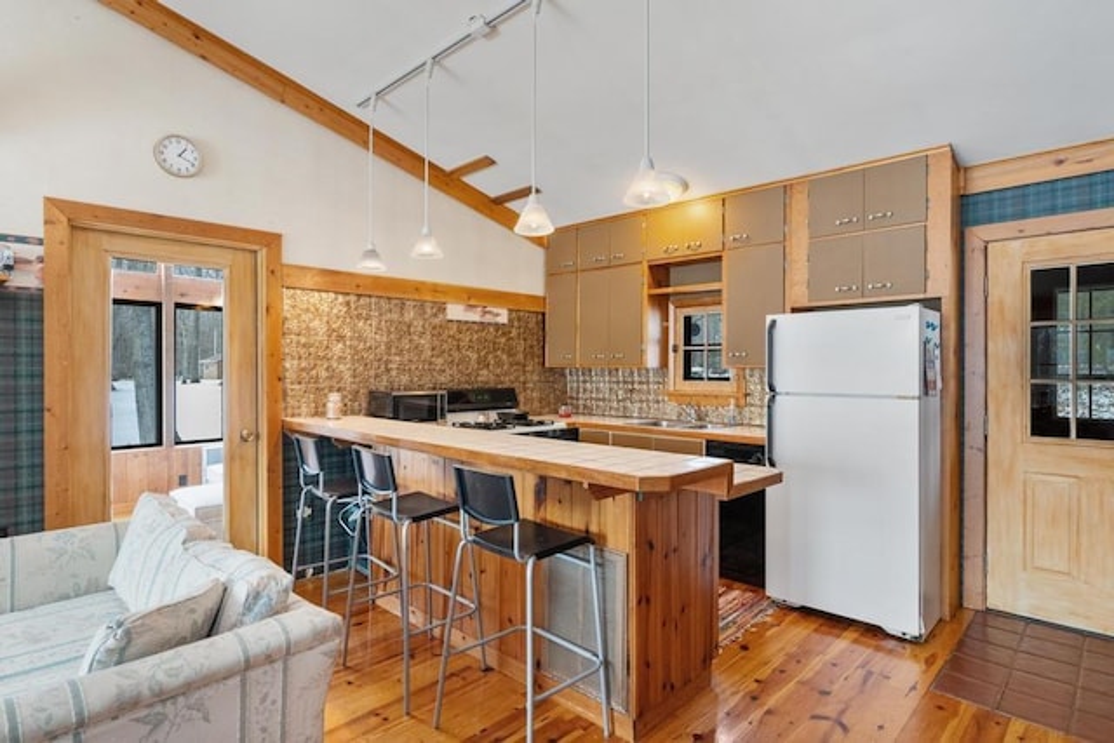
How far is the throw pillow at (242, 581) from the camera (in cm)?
165.3
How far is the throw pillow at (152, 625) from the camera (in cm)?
144.6
